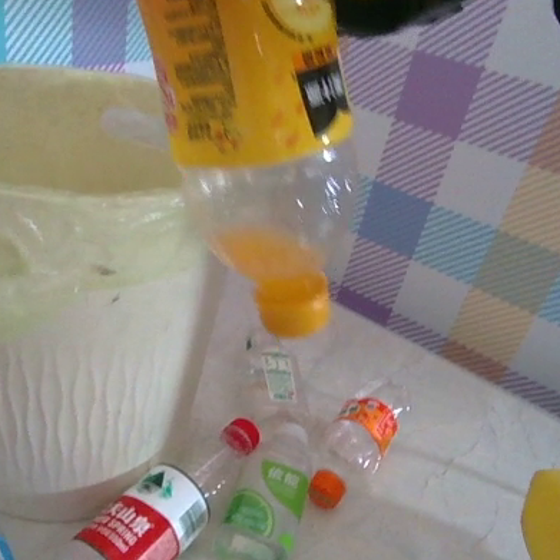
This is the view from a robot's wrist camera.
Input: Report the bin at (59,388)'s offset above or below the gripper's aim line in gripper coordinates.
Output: down: 14.7 centimeters
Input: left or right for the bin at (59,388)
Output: left
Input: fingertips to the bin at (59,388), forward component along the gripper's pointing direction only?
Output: 23.4 centimeters
